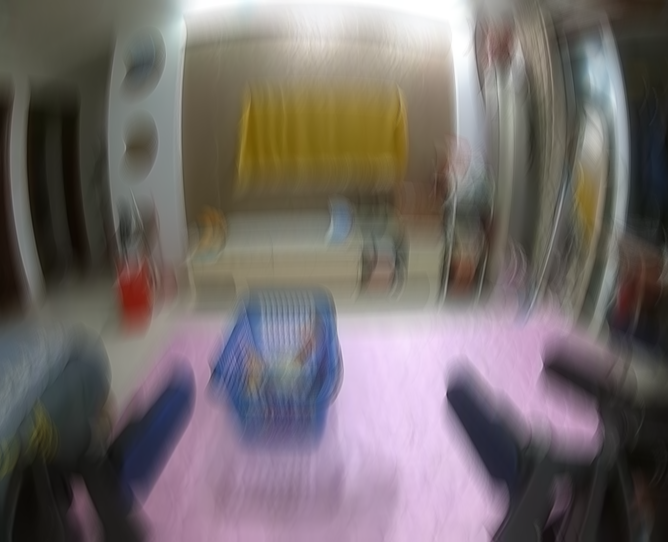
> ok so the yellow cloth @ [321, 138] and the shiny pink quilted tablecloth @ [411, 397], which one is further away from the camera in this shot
yellow cloth
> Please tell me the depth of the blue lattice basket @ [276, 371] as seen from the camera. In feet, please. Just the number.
1.6
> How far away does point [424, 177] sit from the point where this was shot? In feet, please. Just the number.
6.9
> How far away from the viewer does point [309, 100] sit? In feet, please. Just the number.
5.8
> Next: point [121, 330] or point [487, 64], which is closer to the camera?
point [121, 330]
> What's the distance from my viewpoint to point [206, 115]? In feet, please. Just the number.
5.8
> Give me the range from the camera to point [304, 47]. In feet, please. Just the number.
5.6
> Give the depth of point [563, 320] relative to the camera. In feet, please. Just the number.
5.1
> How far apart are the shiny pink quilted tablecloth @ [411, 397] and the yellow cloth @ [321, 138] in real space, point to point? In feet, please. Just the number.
5.9
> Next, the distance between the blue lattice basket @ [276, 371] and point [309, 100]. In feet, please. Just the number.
6.1
